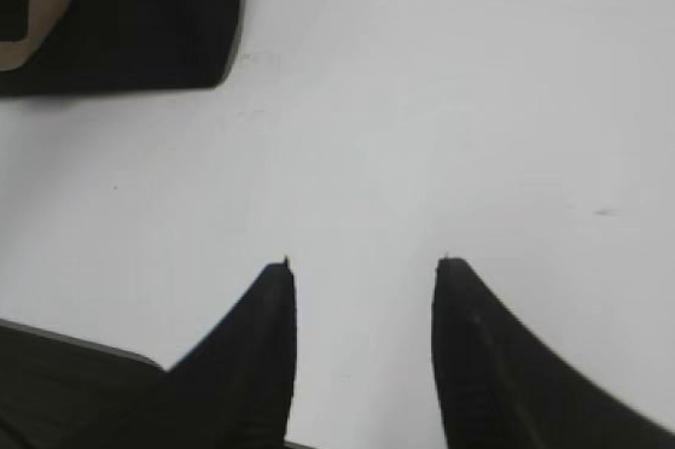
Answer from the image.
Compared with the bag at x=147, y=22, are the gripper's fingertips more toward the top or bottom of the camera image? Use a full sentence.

The gripper's fingertips are closer to the bottom edge than the bag at x=147, y=22.

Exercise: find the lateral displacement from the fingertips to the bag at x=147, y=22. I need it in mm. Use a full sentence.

Lining my fingers up with the bag at x=147, y=22 takes a sideways move of 138 mm to the left.

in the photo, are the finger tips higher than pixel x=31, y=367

Yes.

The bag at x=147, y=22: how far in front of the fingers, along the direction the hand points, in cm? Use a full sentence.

The approach depth from the fingertips to the bag at x=147, y=22 is about 30.5 cm.

